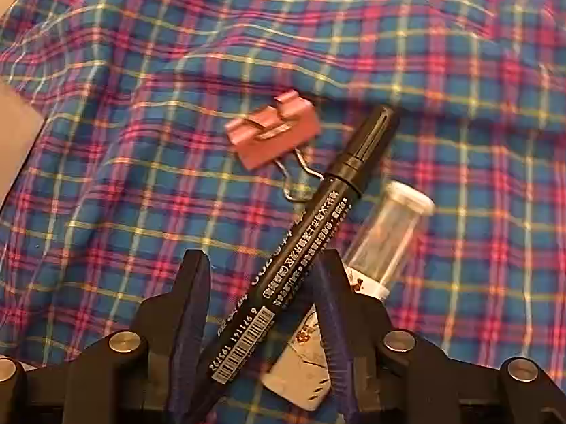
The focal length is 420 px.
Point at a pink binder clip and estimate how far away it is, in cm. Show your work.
Location: (274, 129)
Edge pixels: (251, 170), (317, 134)
Size in the image = √((317 - 251)² + (170 - 134)²) = 75 px
Real size ≈ 2.8 cm
Distance = focal length · real size / size in the image = 420 · 2.8 / 75 = 15.7 cm
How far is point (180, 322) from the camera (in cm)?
8.6
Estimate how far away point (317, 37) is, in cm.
18.0
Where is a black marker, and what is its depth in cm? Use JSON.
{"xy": [302, 238], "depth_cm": 13.2}
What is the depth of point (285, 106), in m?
0.159
